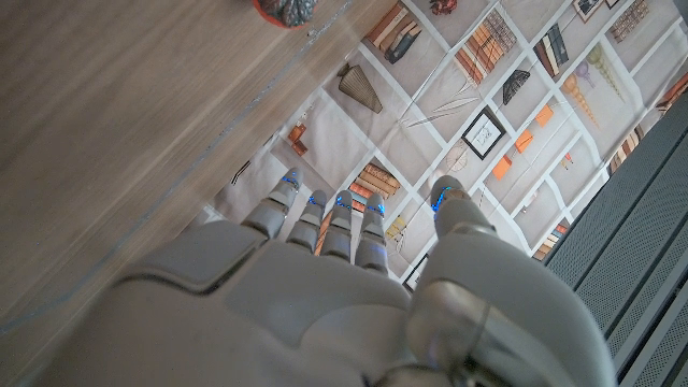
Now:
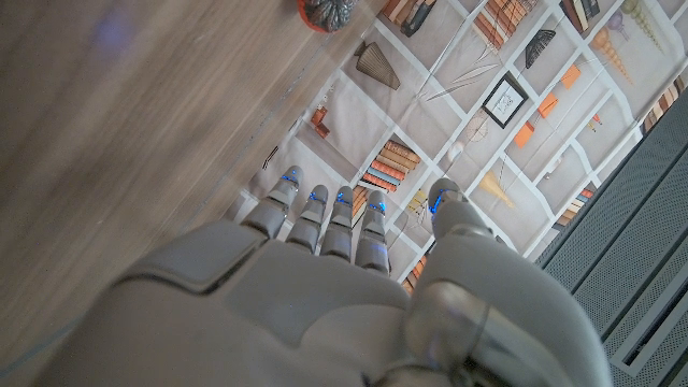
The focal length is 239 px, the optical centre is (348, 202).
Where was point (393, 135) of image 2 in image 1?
[374, 159]
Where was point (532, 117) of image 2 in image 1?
[509, 151]
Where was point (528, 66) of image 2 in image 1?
[505, 102]
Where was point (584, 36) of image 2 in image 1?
[555, 79]
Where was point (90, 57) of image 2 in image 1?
out of view
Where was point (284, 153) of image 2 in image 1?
[256, 168]
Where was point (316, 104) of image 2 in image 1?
[295, 121]
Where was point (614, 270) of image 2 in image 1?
[586, 306]
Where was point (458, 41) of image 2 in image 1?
[440, 72]
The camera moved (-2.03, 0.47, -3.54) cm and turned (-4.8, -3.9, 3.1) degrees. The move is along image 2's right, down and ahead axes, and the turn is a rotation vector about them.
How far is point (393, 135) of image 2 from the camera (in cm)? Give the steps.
Match in image 1: (374, 159)
Lens distortion: small
With the camera's turn undone = (374, 159) rotated by (4.8, 3.9, -3.1) degrees = (388, 136)
Shift in x = 388 − 393 = -5 px, too small to triangulate
Depth by eye ≈ 65.3 cm
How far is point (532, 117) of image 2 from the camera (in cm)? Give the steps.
Match in image 1: (509, 151)
Lens distortion: small, but non-square pixels can throw off triangulation
Depth by eye ≈ 70.1 cm
